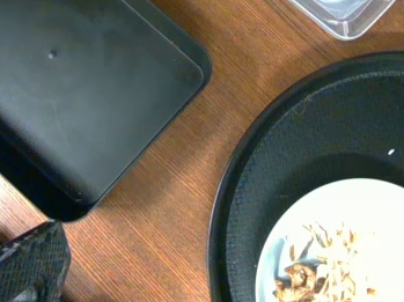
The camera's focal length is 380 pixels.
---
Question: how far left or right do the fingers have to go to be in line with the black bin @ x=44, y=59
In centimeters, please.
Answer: 19.5 to the left

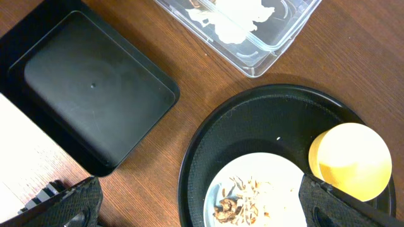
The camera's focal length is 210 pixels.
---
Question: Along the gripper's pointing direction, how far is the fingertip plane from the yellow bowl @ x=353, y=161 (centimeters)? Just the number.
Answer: 20.9

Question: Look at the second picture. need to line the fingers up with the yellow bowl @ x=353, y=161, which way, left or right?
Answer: right

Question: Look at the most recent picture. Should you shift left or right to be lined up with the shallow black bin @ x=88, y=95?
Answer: left

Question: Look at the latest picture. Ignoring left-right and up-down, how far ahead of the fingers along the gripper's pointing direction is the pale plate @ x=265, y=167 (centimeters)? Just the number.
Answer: 20.0

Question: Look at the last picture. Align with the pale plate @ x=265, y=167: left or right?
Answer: right

